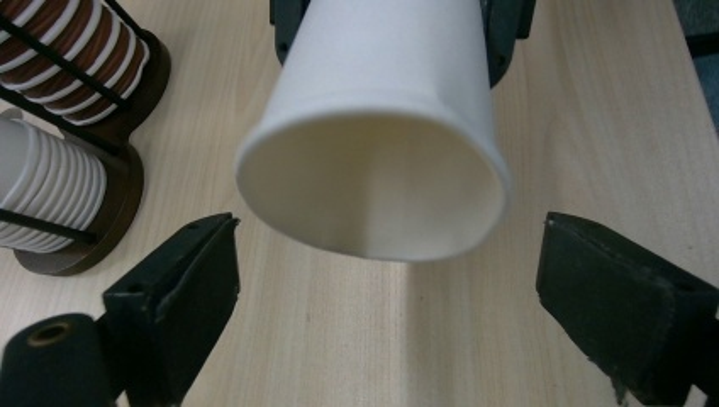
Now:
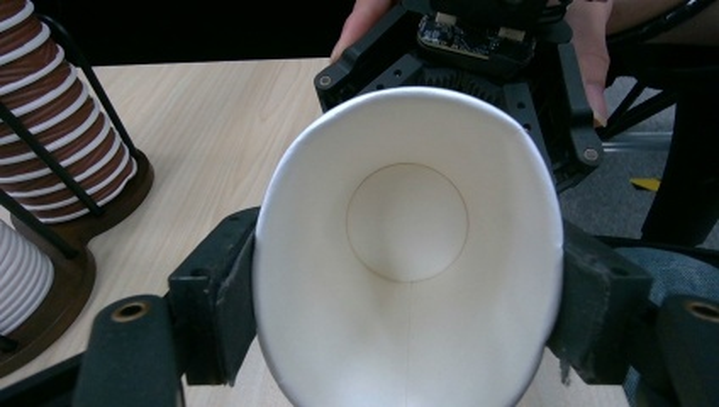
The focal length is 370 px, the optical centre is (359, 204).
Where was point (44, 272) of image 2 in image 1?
[96, 172]
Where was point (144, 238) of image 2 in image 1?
[177, 124]
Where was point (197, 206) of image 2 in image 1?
[219, 80]
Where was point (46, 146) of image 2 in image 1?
[41, 40]
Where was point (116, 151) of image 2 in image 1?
[118, 35]
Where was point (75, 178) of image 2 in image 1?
[87, 72]
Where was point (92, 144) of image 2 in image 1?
[88, 30]
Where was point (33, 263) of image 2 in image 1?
[84, 167]
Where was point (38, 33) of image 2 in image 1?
out of view
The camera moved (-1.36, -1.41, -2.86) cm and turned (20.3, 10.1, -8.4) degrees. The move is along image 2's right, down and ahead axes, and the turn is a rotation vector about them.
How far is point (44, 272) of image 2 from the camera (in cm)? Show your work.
Same point in image 1: (96, 172)
Lens distortion: small
With the camera's turn undone = (96, 172) rotated by (-20.3, -10.1, 8.4) degrees = (-24, 260)
Parallax in x = -24 - 44 = -68 px
Pixels from centre = -24 - 359 = -383 px
Depth = (focal length * move right - pixels from centre * move ahead) / parallax = (370 * (-1.36) - (-383) * (-2.86)) / (-68) = (-503.2 - 1095.38) / (-68) = -1598.58 / (-68) = 23.5 cm
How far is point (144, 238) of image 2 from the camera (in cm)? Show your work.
Same point in image 1: (177, 124)
Lens distortion: small
With the camera's turn undone = (177, 124) rotated by (-20.3, -10.1, 8.4) degrees = (99, 222)
Parallax in x = 99 - 144 = -45 px
Pixels from centre = 99 - 359 = -260 px
Depth = (focal length * move right - pixels from centre * move ahead) / parallax = (370 * (-1.36) - (-260) * (-2.86)) / (-45) = (-503.2 - 743.6) / (-45) = -1246.8 / (-45) = 27.7 cm
